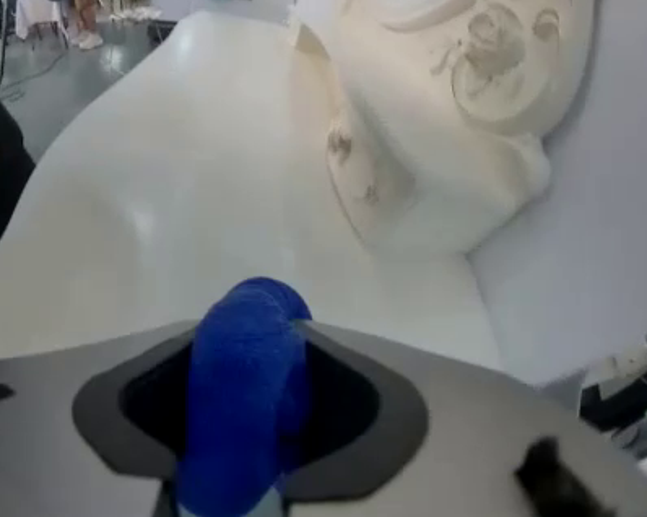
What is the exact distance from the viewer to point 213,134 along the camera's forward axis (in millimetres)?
221

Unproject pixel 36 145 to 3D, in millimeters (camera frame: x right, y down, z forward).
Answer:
(-1626, -575, 687)

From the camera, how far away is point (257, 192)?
208mm

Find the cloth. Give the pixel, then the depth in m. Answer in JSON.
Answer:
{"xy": [243, 405], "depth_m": 0.069}

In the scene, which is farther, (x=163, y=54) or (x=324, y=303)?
(x=163, y=54)

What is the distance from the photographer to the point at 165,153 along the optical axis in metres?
0.184

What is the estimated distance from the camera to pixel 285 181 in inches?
9.03

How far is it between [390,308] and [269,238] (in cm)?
11.4

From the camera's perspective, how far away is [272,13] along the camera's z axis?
970 millimetres

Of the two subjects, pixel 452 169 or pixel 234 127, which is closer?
pixel 452 169

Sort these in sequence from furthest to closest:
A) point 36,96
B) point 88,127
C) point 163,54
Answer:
point 36,96
point 163,54
point 88,127

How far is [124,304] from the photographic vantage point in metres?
0.124

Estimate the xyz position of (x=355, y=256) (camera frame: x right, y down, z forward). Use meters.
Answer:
(0.027, -0.002, 0.220)

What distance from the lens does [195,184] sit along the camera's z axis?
0.608 feet

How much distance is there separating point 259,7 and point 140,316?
1.661 metres

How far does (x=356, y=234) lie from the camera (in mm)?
232

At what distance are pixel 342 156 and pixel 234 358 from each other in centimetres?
21.4

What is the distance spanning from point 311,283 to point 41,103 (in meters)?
2.289
